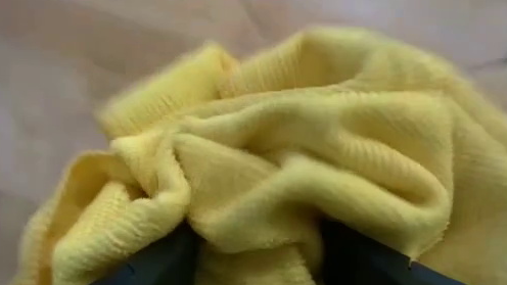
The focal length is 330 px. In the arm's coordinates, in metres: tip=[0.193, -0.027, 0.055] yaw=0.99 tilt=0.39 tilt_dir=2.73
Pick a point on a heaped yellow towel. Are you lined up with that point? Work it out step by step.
Heaped yellow towel: at (285, 177)
Spot straight below the gripper: (261, 234)
Gap right in the image ≈ 0.006 m
Gap up in the image ≈ 0.018 m
Image right, in the arm's axes = (cos(yaw), sin(yaw)) = (cos(0.99), sin(0.99)) = (0.549, 0.836)
Image up, in the arm's axes = (-sin(yaw), cos(yaw)) = (-0.836, 0.549)
Move = gap right × image right + gap up × image up = 0.006 × (0.549, 0.836) + 0.018 × (-0.836, 0.549) = (-0.012, 0.015) m
Target = tip + move = (0.193, -0.027) + (-0.012, 0.015) = (0.181, -0.012) m
Length of the move = √((-0.012)² + 0.015²) = 0.019 m
Lined up (within 0.02 m)? 0.019 < 0.02, so yes
